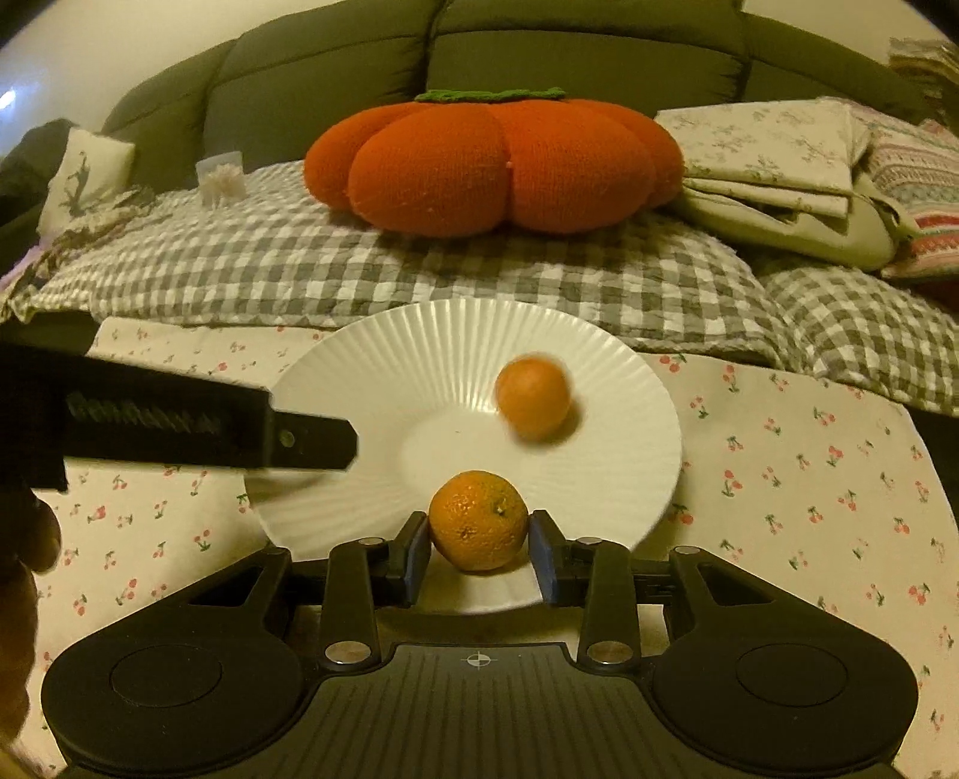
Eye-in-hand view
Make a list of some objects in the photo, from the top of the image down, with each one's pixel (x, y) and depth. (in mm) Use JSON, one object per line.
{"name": "folded floral fabric", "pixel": [813, 146], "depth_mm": 331}
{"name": "orange pumpkin cushion", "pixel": [441, 165], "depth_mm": 279}
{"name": "clear plastic container", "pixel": [221, 180], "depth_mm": 495}
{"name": "checkered blanket", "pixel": [276, 256], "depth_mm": 356}
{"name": "white plate", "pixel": [415, 383], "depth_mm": 269}

